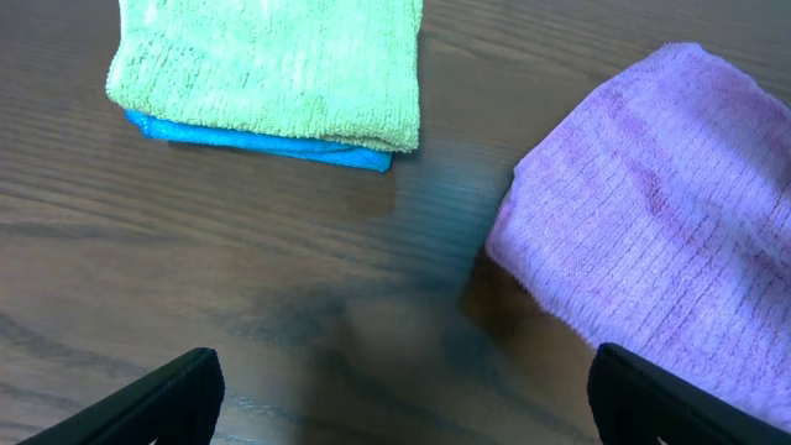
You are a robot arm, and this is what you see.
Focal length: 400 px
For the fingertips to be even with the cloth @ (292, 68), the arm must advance 7 inches.
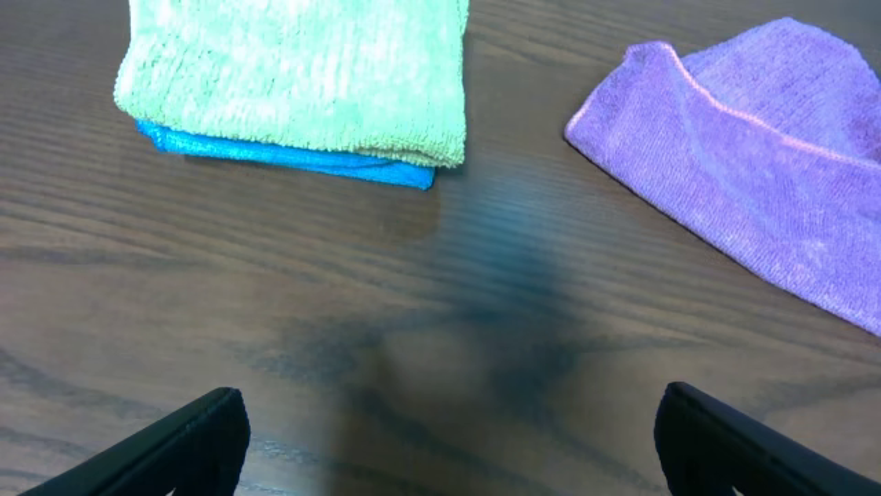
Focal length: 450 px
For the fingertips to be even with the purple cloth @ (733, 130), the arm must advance 8 inches.
